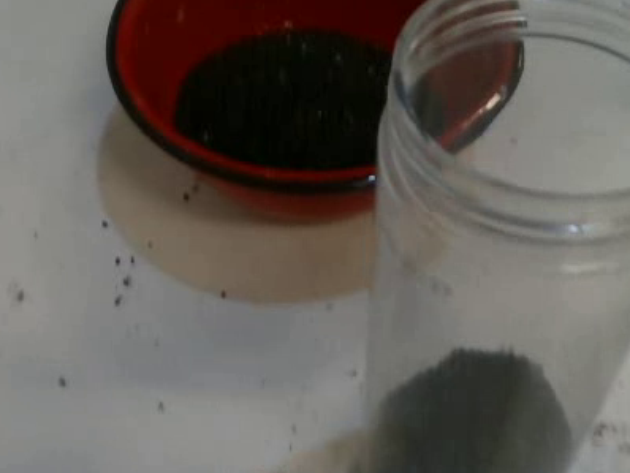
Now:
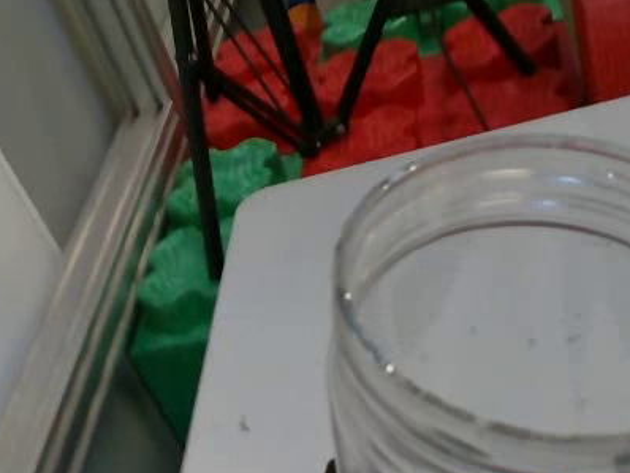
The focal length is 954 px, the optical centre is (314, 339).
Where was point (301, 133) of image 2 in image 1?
out of view
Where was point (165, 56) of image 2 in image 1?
out of view
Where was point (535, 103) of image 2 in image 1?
out of view
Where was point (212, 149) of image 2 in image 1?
out of view
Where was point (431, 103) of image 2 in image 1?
out of view
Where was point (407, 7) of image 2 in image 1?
out of view
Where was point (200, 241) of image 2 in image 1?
out of view
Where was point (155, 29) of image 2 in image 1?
out of view
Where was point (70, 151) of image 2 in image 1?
out of view
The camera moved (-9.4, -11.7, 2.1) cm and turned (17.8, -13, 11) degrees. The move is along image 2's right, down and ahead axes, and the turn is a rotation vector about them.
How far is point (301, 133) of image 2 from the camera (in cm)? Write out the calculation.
Match in image 1: out of view, so can't triangulate
Estimated depth ~ 96.8 cm
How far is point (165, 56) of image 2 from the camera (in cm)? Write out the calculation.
Match in image 1: out of view, so can't triangulate
Estimated depth ~ 112.2 cm
